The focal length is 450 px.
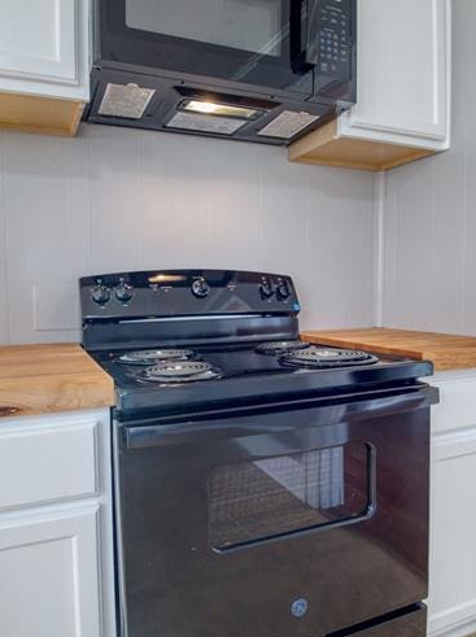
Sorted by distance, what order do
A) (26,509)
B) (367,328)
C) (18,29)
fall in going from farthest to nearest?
1. (367,328)
2. (18,29)
3. (26,509)

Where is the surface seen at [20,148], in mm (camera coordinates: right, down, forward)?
(-663, -516, 1297)

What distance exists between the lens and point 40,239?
1.33 metres

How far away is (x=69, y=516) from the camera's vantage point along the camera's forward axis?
82cm

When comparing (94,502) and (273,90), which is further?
(273,90)

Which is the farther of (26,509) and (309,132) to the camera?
(309,132)

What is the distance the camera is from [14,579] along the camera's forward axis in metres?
0.79

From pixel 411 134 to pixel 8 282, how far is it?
1379mm

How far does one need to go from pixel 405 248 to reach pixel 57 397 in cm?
150

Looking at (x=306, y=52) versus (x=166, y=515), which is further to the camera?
(x=306, y=52)

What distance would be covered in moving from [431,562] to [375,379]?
61 centimetres

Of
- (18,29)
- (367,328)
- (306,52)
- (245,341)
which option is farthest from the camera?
(367,328)

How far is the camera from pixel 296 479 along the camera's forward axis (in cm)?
100

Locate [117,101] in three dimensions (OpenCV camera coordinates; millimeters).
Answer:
(-347, -617, 1248)

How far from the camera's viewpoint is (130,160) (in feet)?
4.77

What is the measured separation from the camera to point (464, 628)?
4.88ft

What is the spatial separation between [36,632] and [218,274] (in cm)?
106

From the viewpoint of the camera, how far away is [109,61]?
3.40 feet

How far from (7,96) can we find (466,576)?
179 centimetres

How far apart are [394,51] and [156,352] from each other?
122 cm

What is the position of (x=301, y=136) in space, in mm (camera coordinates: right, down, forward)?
(216, -643, 1631)

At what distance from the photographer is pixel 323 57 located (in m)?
1.27

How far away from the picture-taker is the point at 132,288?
138 cm
